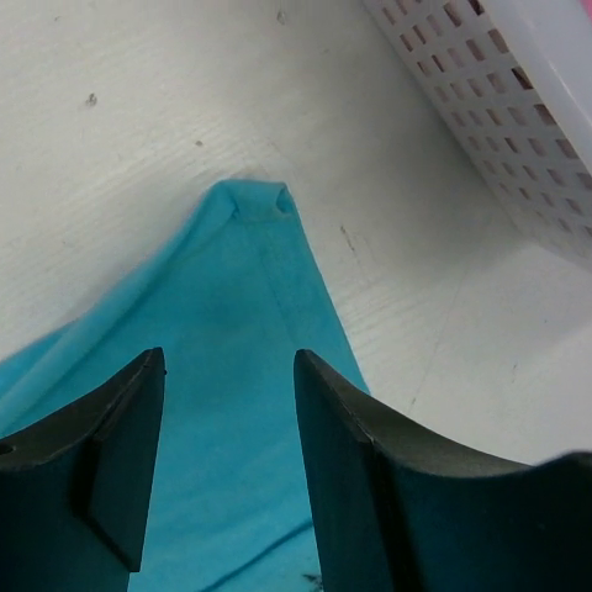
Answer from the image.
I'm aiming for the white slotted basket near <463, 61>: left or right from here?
Right
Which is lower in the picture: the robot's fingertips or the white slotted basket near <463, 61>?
The robot's fingertips
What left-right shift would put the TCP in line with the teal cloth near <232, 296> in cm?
Right: 0.1 cm
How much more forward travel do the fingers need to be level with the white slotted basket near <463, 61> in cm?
Approximately 5.6 cm
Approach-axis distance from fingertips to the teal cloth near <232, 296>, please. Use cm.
Approximately 4.2 cm
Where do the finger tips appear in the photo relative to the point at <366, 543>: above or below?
Above
